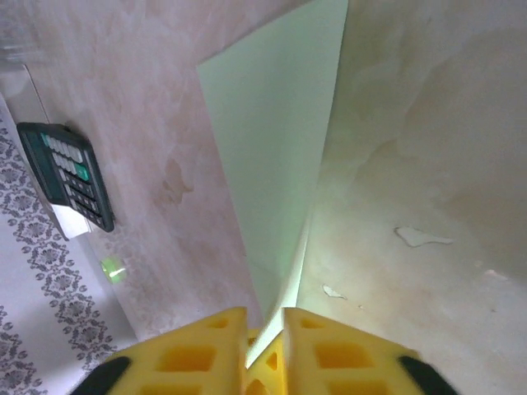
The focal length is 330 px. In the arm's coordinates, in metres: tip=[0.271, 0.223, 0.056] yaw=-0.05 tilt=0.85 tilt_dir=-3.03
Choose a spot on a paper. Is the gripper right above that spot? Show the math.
Paper: at (280, 148)
Where the gripper would land: (358, 251)
Gap right in the picture ~ -0.040 m
Gap up in the picture ~ 0.028 m
Picture right, in the arm's axes = (cos(yaw), sin(yaw)) = (cos(-0.05), sin(-0.05)) = (0.999, -0.050)
Picture up, in the arm's axes = (-sin(yaw), cos(yaw)) = (0.050, 0.999)
Move = gap right * picture right + gap up * picture up = -0.040 * (0.999, -0.050) + 0.028 * (0.050, 0.999) = (-0.039, 0.030) m
Target = tip + move = (0.271, 0.223) + (-0.039, 0.030) = (0.232, 0.253) m
Length of the move = sqrt((-0.039)**2 + 0.030**2) = 0.049 m
Lined up (within 0.02 m)? 0.049 >= 0.02, so no
